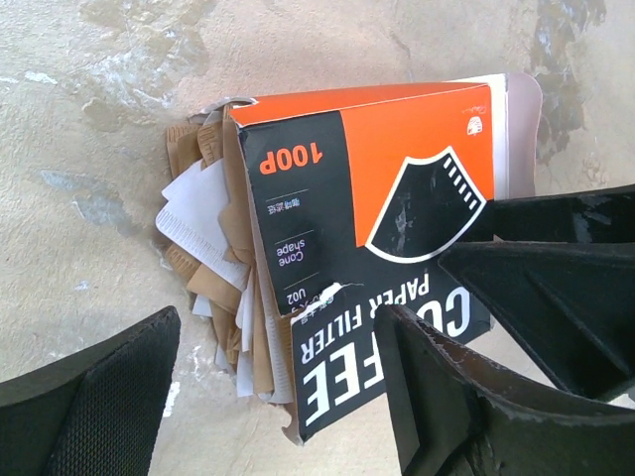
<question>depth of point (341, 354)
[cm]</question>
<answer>Looks like 17.8cm.</answer>
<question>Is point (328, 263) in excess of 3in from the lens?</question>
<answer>yep</answer>
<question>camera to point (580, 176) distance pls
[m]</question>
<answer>Looks like 0.375m.</answer>
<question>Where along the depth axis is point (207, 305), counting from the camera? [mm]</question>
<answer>I'd say 198mm.</answer>
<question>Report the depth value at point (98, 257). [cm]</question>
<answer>Roughly 16.9cm from the viewpoint.</answer>
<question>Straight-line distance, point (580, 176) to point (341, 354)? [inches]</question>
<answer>Roughly 12.3in.</answer>
